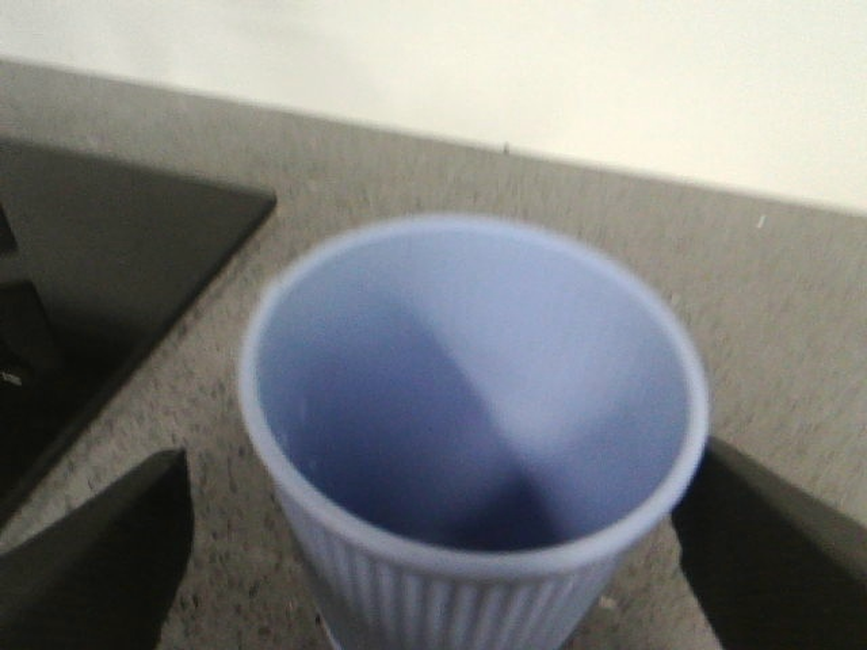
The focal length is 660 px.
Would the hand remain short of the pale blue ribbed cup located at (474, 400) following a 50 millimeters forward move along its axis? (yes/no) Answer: no
